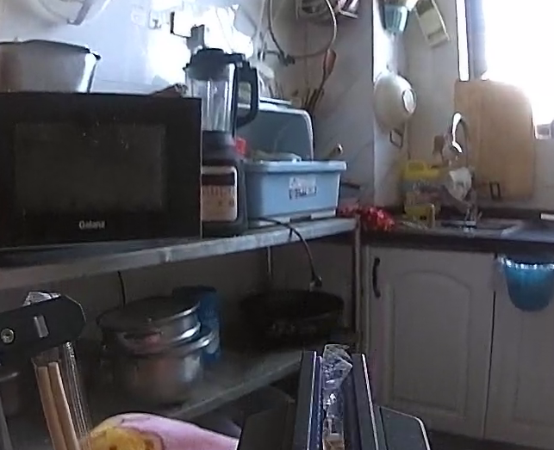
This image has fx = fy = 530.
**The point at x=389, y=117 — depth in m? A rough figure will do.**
1.9

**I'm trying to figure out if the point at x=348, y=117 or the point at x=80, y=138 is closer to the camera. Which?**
point at x=80, y=138

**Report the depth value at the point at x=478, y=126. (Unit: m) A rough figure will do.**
1.9

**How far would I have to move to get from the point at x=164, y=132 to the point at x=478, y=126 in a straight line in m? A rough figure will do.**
1.4

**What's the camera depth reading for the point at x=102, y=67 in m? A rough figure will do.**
1.3

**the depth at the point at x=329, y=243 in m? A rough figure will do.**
1.7

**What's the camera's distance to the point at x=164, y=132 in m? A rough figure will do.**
0.9

